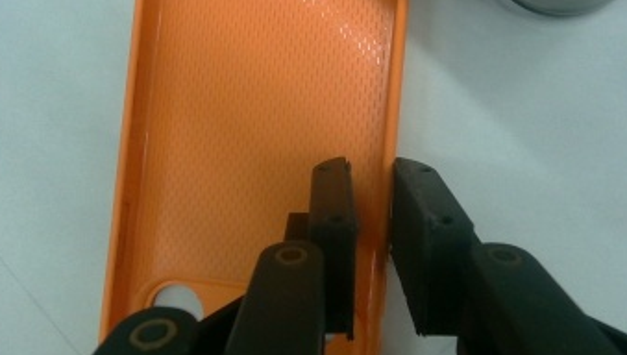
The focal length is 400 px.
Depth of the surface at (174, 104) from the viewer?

10.7 cm

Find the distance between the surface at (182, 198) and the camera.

10.6 cm

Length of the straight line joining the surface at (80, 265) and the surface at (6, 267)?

2.6 cm

